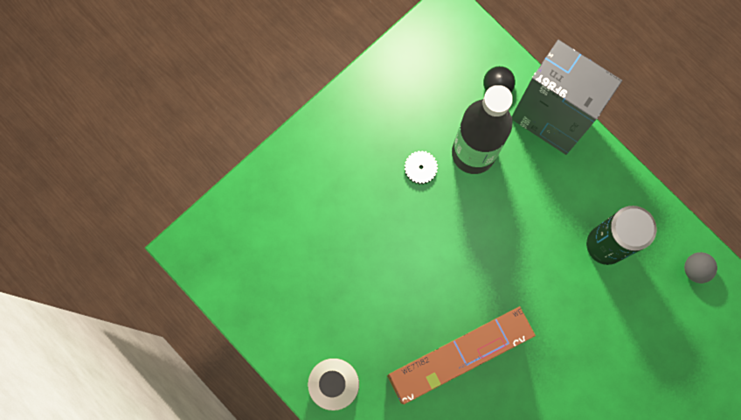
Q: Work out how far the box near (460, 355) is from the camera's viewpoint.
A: 110.2 cm
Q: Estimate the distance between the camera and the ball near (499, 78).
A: 122.0 cm
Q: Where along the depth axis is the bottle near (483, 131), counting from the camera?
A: 107.9 cm
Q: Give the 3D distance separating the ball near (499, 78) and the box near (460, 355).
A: 36.8 cm
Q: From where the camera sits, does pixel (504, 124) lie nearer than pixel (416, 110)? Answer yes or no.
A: yes
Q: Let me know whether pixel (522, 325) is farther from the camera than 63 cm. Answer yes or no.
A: yes
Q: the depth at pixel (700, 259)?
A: 118.1 cm
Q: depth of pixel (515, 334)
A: 110.7 cm
